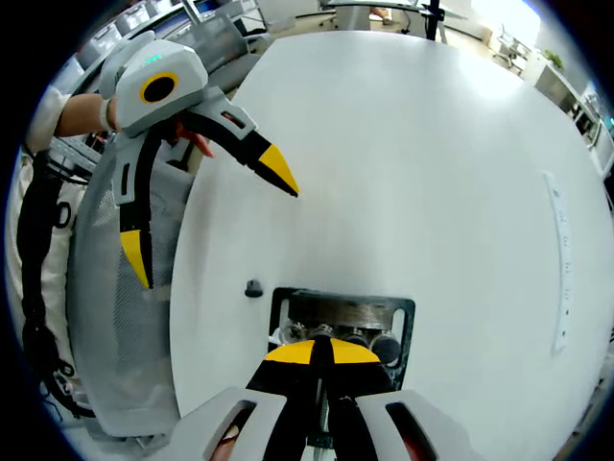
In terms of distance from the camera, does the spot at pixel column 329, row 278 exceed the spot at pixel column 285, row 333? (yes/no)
Yes.
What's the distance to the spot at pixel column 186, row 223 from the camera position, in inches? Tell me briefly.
Roughly 9.4 inches from the viewpoint.
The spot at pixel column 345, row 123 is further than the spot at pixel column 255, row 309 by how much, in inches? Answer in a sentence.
It's 1.1 inches farther away.
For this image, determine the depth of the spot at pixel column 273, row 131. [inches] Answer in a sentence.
I'd say 9.5 inches.
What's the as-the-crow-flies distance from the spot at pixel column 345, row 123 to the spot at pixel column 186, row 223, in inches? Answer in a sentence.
That's roughly 9.8 inches.
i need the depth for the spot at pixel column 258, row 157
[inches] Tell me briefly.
Estimated at 5.7 inches.
